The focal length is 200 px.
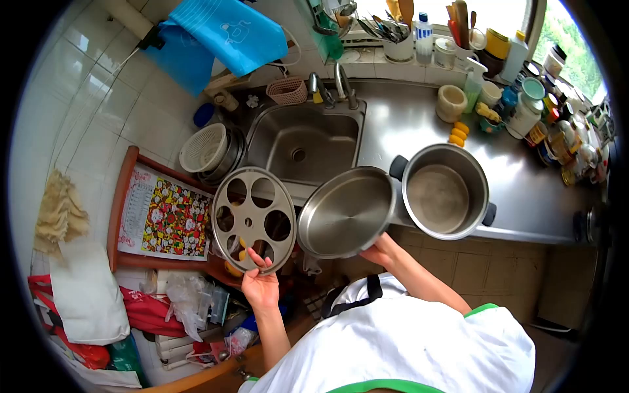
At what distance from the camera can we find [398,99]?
2.777 feet

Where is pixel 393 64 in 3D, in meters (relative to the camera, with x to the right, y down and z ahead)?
(0.290, -0.460, 0.601)

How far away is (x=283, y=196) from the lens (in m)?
0.395

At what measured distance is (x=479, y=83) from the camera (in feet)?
1.431

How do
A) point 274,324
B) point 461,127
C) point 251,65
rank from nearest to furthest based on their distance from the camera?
point 274,324 → point 251,65 → point 461,127

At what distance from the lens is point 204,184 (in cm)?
83.0

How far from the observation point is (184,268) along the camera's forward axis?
79.4cm

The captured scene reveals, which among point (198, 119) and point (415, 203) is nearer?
point (415, 203)

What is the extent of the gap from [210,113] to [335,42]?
63.5cm

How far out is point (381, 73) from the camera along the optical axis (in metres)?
0.653

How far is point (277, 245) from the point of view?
405mm

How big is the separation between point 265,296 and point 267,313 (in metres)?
0.038

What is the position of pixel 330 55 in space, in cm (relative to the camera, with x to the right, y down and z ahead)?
(6.7, -54.3, 68.4)

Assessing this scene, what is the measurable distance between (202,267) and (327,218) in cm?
77.3

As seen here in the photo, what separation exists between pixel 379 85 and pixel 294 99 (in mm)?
397

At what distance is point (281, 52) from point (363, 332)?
1.953 ft

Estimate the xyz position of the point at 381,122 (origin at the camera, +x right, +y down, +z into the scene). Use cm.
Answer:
(38.7, -38.1, 107.5)

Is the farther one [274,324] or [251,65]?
[251,65]

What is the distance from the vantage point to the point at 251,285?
388 millimetres

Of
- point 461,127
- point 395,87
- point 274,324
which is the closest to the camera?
point 274,324

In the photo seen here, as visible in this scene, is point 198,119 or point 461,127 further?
point 198,119

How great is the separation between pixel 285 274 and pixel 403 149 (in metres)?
1.074

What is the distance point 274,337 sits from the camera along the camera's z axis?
332 millimetres
